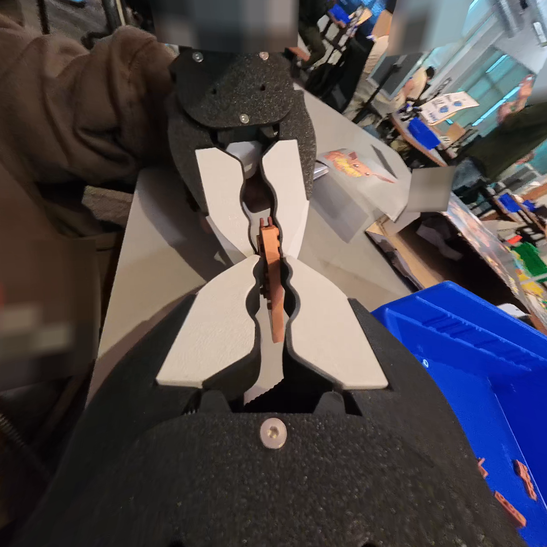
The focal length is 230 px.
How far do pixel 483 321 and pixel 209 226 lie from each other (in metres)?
0.270

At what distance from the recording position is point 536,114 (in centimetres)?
169.7

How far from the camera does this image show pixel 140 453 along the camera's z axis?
4.6 cm

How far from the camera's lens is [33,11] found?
1469mm

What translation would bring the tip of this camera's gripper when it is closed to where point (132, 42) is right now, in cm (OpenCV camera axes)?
(-10.4, -16.3, 2.6)

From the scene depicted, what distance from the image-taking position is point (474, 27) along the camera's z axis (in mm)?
4874

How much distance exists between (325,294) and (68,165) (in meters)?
0.252

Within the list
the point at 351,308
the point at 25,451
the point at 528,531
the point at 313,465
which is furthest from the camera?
the point at 528,531

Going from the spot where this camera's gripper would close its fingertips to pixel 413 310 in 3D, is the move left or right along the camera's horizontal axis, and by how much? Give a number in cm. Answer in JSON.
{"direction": "right", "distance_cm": 13.1}

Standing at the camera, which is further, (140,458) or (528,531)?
(528,531)

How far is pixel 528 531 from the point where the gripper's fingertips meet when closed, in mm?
377

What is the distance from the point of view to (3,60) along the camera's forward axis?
0.603ft

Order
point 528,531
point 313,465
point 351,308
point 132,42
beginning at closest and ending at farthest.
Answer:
point 313,465 < point 351,308 < point 132,42 < point 528,531

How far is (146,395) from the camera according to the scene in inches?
2.35

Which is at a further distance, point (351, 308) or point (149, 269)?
point (149, 269)

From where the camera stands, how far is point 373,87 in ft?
6.076

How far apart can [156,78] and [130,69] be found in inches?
0.78

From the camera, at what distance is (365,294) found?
0.974 ft

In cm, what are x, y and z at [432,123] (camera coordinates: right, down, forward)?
(158.4, -149.4, 228.1)

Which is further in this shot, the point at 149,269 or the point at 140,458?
the point at 149,269

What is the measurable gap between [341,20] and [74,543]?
5.049 metres

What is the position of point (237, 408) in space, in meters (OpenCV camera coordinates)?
(-0.025, 0.091, 0.155)

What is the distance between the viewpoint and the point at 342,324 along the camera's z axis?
8.3cm

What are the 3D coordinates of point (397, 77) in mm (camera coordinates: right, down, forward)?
(859, -1363, 1592)

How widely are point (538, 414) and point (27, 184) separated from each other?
614 millimetres

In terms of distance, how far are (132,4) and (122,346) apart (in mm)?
1965

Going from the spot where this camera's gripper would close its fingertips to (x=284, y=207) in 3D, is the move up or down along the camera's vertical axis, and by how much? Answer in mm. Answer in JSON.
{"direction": "up", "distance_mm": 36}
